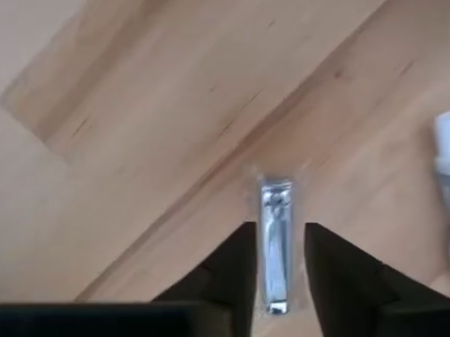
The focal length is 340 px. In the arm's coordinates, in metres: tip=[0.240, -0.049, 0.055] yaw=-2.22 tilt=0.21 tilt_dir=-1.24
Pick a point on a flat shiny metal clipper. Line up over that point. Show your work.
Flat shiny metal clipper: at (276, 241)
Spot straight below the gripper: (258, 199)
Gap right in the image ~ 0.009 m
Gap up in the image ~ -0.022 m
Image right, in the arm's axes = (cos(yaw), sin(yaw)) = (cos(-2.22), sin(-2.22)) = (-0.605, -0.797)
Image up, in the arm's axes = (-sin(yaw), cos(yaw)) = (0.797, -0.605)
Move = gap right * image right + gap up * image up = 0.009 * (-0.605, -0.797) + (-0.022) * (0.797, -0.605) = (-0.023, 0.006) m
Goal = tip + move = (0.240, -0.049) + (-0.023, 0.006) = (0.217, -0.043) m
Length of the move = sqrt((-0.023)**2 + 0.006**2) = 0.024 m
Lined up to begin with (within 0.02 m)? 0.024 >= 0.02, so no
